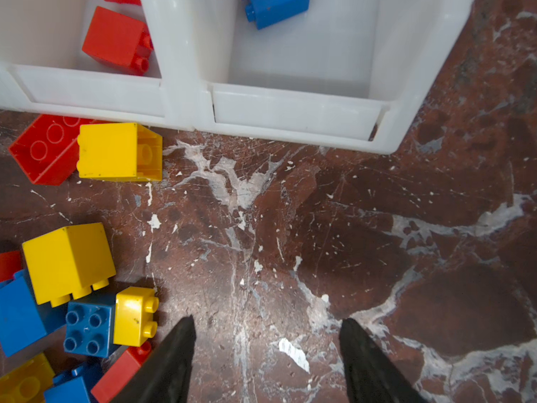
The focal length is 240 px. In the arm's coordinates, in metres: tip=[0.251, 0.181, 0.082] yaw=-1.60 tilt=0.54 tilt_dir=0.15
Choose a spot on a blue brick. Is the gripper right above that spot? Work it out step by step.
Blue brick: pixel (89, 317)
Spot straight below the gripper: (277, 275)
Gap right in the picture ≈ -0.122 m
Gap up in the picture ≈ -0.025 m
Picture right, in the arm's axes = (cos(yaw), sin(yaw)) = (cos(-1.60), sin(-1.60)) = (-0.029, -1.000)
Picture up, in the arm's axes = (-sin(yaw), cos(yaw)) = (1.000, -0.029)
Move = gap right × picture right + gap up × picture up = -0.122 × (-0.029, -1.000) + (-0.025) × (1.000, -0.029) = (-0.021, 0.123) m
Target = tip + move = (0.251, 0.181) + (-0.021, 0.123) = (0.230, 0.304) m
Distance to move = √((-0.021)² + 0.123²) = 0.125 m
Lined up (within 0.02 m)? 0.125 ≥ 0.02, so no
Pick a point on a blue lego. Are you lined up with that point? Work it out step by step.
Blue lego: pixel (23, 320)
Spot straight below the gripper: (277, 275)
Gap right in the picture ≈ -0.160 m
Gap up in the picture ≈ -0.025 m
Picture right, in the arm's axes = (cos(yaw), sin(yaw)) = (cos(-1.60), sin(-1.60)) = (-0.029, -1.000)
Picture up, in the arm's axes = (-sin(yaw), cos(yaw)) = (1.000, -0.029)
Move = gap right × picture right + gap up × picture up = -0.160 × (-0.029, -1.000) + (-0.025) × (1.000, -0.029) = (-0.020, 0.161) m
Target = tip + move = (0.251, 0.181) + (-0.020, 0.161) = (0.231, 0.342) m
Distance to move = √((-0.020)² + 0.161²) = 0.162 m
Lined up (within 0.02 m)? 0.162 ≥ 0.02, so no
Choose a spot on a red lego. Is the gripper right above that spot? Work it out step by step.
Red lego: pixel (118, 42)
Spot straight below the gripper: (277, 275)
Gap right in the picture ≈ -0.111 m
Gap up in the picture ≈ 0.149 m
Picture right, in the arm's axes = (cos(yaw), sin(yaw)) = (cos(-1.60), sin(-1.60)) = (-0.029, -1.000)
Picture up, in the arm's axes = (-sin(yaw), cos(yaw)) = (1.000, -0.029)
Move = gap right × picture right + gap up × picture up = -0.111 × (-0.029, -1.000) + 0.149 × (1.000, -0.029) = (0.152, 0.107) m
Target = tip + move = (0.251, 0.181) + (0.152, 0.107) = (0.403, 0.288) m
Distance to move = √(0.152² + 0.107²) = 0.186 m
Lined up (within 0.02 m)? 0.186 ≥ 0.02, so no
